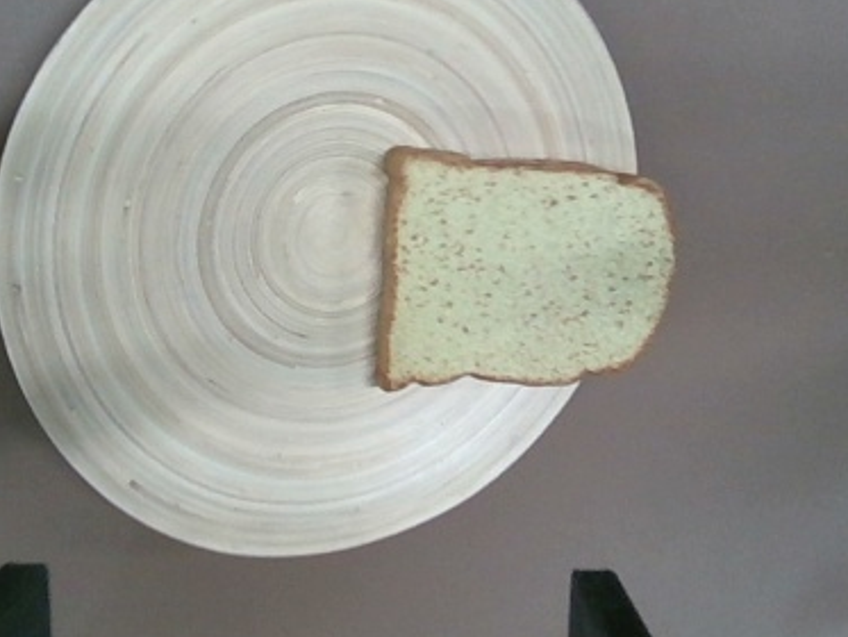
[request] How much should the claw move across and up or down to aim at the bread near x=526, y=267, in cm?
[reply] right 8.5 centimetres and up 3.3 centimetres
[request] How far are the fingers' ends from the plate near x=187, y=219, in cm?
[reply] 23.7 centimetres
[request] Would the gripper still be short of the bread near x=526, y=267 after advancing 10 centimetres in the direction it points? True or false?
[reply] true
